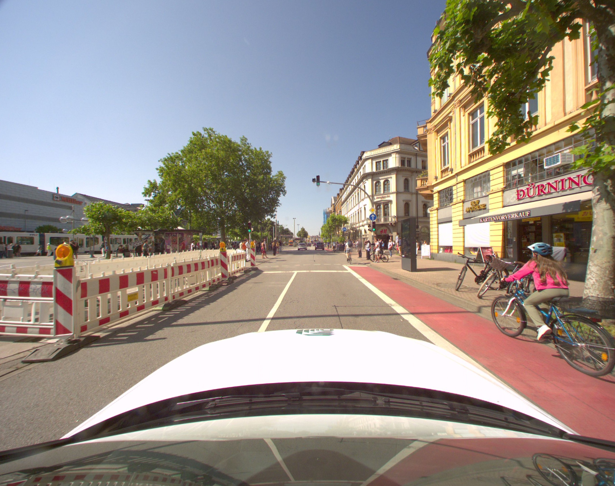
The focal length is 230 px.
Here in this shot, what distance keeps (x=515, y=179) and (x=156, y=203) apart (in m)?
36.0

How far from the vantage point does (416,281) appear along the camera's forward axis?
332 inches

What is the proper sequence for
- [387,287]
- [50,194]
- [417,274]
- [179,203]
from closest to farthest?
[387,287], [417,274], [179,203], [50,194]

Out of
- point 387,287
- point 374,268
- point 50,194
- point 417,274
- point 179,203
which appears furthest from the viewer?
point 50,194

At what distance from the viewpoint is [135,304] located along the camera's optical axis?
4873mm

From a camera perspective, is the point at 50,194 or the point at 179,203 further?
the point at 50,194

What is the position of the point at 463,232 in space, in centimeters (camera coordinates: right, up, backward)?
(927, 54, -1404)

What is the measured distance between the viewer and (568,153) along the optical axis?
3774mm

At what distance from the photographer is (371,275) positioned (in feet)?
33.5

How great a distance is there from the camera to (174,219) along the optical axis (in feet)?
70.2

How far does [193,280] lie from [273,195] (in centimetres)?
2860

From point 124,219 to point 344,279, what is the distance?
65.1ft

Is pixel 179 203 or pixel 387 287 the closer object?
pixel 387 287

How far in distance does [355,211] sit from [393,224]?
47.2ft

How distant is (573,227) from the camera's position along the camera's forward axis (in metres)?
10.4

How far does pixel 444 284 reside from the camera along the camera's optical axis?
7.70m

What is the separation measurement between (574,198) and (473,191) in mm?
7448

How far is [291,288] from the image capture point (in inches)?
294

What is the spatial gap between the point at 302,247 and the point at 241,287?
1452 inches

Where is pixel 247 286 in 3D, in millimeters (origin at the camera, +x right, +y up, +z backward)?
(-2256, -1553, -8029)

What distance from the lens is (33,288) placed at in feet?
12.8

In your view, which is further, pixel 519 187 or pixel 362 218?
pixel 362 218

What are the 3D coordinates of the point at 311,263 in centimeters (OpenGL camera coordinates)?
(0, -147, -1562)
